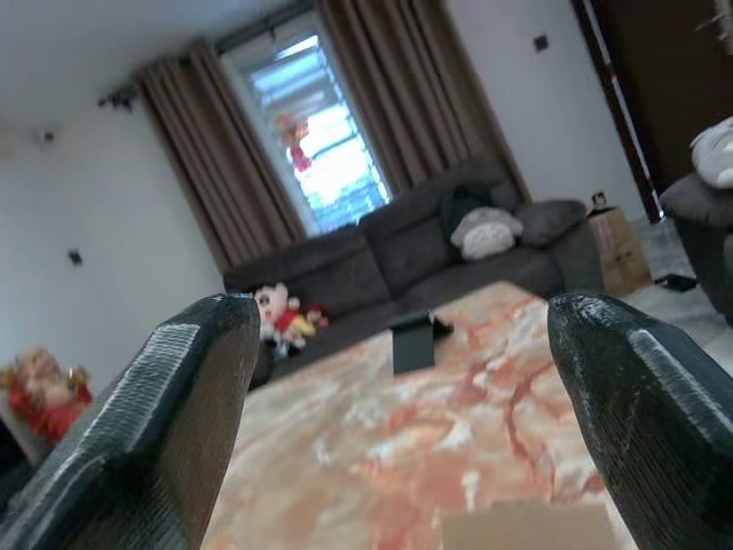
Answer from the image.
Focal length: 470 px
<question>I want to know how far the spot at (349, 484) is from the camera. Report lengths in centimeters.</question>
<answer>45.0 centimetres</answer>
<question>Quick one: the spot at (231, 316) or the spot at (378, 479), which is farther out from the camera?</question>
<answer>The spot at (378, 479)</answer>
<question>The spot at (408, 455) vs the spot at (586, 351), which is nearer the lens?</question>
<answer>The spot at (586, 351)</answer>
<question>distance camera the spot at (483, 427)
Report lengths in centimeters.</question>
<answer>44.2 centimetres</answer>
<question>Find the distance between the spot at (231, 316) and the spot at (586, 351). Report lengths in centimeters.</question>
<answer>6.4 centimetres</answer>
